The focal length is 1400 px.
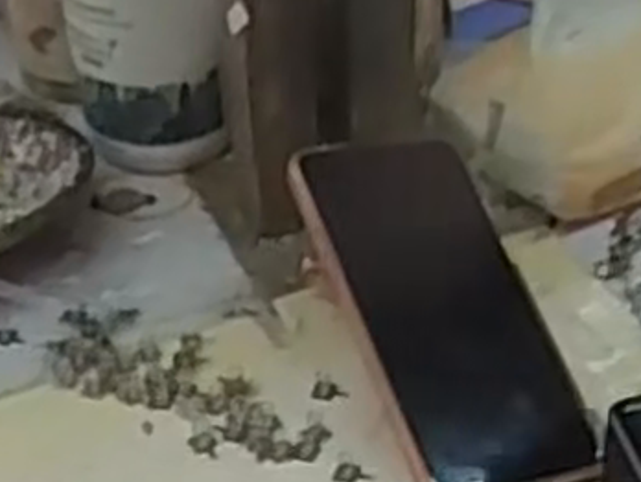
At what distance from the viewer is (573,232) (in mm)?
620

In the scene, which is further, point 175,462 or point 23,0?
point 23,0

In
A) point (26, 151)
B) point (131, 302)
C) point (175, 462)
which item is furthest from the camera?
point (26, 151)

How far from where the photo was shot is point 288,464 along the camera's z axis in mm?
516

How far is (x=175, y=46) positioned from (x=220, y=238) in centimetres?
8.6

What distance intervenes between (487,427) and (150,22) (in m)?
0.24

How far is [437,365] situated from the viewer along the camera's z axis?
0.52 meters

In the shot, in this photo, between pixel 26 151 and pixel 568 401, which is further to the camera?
pixel 26 151

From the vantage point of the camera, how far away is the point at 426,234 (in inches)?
21.20

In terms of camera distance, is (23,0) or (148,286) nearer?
(148,286)

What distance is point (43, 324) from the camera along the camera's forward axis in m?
0.58

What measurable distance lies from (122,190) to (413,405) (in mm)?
211

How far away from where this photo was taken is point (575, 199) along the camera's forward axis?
23.88 inches

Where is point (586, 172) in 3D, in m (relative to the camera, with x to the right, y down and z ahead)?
(0.115, -0.030, 0.599)

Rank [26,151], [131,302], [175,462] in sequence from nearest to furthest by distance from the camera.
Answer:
1. [175,462]
2. [131,302]
3. [26,151]

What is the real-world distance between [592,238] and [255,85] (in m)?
0.17

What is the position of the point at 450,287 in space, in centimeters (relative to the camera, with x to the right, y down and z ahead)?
(5.0, 1.8, 53.3)

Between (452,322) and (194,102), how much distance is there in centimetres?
17.8

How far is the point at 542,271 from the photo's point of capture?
59.7 cm

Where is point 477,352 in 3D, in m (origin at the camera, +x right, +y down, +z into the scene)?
(0.060, 0.042, 0.524)

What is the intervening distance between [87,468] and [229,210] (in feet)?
0.53

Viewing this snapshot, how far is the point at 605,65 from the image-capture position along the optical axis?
2.022ft

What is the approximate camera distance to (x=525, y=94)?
0.61 meters
